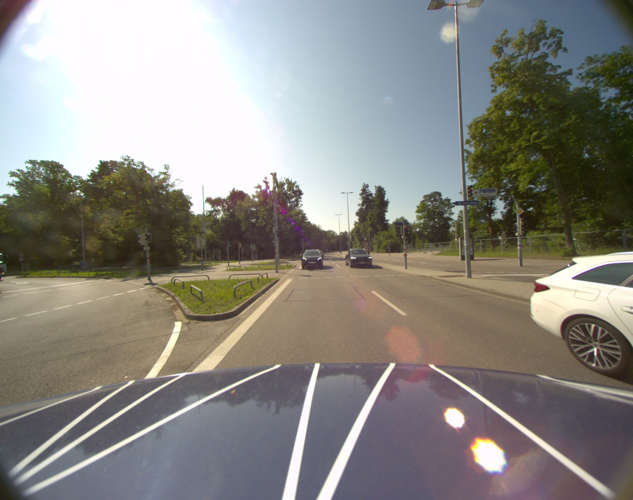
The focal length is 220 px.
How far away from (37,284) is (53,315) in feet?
51.8

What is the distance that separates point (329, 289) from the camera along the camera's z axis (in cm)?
950

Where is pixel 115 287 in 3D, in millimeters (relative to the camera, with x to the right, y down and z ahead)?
(-11472, 2006, 12584)

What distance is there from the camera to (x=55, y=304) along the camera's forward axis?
8789 millimetres

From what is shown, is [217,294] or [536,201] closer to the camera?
[217,294]

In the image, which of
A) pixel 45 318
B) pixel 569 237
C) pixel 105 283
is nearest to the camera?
pixel 45 318

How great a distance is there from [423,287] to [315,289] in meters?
4.48

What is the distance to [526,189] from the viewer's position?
77.5ft

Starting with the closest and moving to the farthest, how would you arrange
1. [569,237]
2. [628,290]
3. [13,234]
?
[628,290]
[569,237]
[13,234]

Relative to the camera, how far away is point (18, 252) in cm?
4592

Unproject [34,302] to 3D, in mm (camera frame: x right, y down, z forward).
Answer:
(-11928, 2114, 9365)

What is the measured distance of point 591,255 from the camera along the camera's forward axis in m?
17.9

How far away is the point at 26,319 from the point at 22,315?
90cm

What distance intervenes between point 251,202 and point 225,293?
54477 millimetres

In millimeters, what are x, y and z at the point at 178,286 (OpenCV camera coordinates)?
(-6830, 1687, 10893)

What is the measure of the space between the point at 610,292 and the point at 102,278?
25.1 metres

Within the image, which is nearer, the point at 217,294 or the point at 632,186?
the point at 217,294

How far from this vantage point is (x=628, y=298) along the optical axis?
8.37 feet

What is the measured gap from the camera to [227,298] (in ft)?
24.5

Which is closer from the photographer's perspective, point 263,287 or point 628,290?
point 628,290

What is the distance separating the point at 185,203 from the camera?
35988 mm

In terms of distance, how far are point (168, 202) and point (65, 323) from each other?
29.5 metres

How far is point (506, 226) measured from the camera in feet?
103
